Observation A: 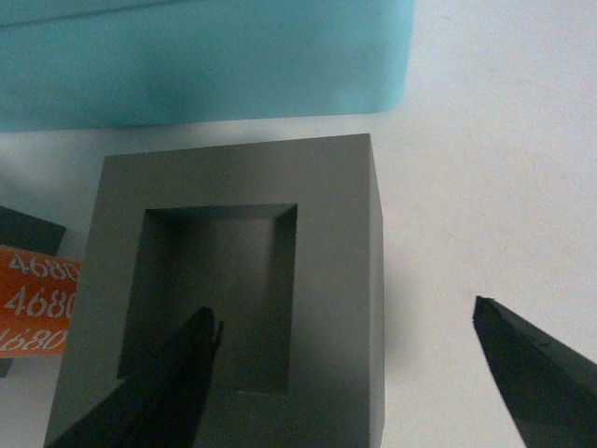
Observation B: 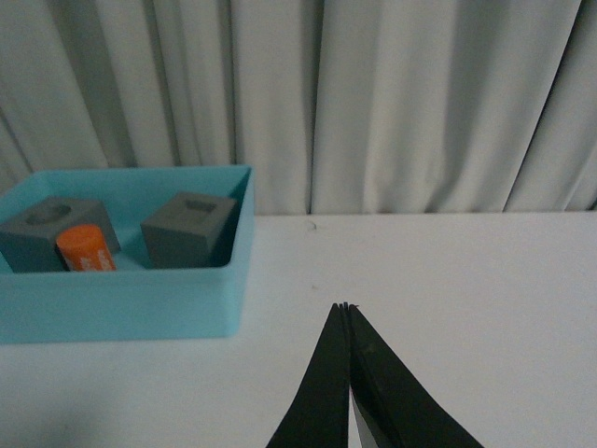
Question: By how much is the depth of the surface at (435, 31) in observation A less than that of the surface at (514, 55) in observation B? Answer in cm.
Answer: 27.1

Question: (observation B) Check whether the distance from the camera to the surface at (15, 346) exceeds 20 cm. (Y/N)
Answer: Y.

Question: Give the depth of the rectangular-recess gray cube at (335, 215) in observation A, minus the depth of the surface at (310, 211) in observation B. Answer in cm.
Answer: -52.6

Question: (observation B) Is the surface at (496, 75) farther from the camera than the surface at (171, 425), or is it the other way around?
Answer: surface at (496, 75)

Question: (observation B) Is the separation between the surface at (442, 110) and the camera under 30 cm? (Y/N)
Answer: N.

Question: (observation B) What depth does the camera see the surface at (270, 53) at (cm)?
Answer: 46.6

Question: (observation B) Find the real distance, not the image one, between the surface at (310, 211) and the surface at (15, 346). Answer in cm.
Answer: 42.8

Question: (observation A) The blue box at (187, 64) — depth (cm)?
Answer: 16.5

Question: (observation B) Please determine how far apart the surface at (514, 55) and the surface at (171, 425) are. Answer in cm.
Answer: 57.6

